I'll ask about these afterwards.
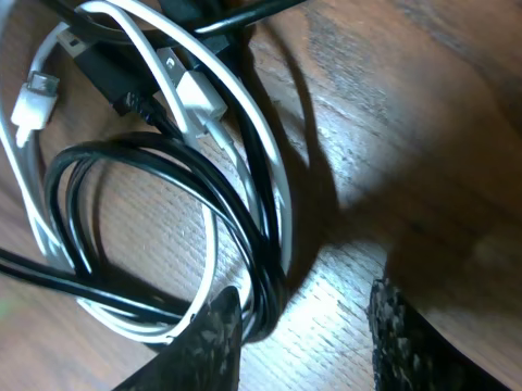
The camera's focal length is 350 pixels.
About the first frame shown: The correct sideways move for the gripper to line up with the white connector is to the left.
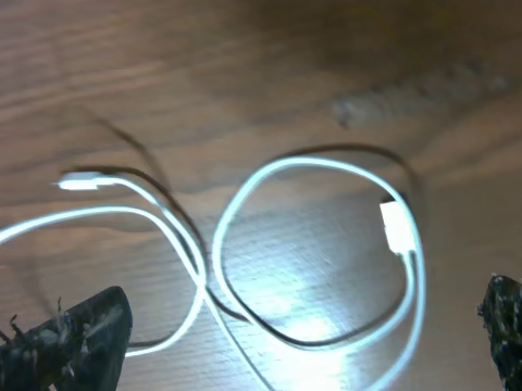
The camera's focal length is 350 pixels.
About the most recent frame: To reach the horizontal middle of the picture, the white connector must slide left.
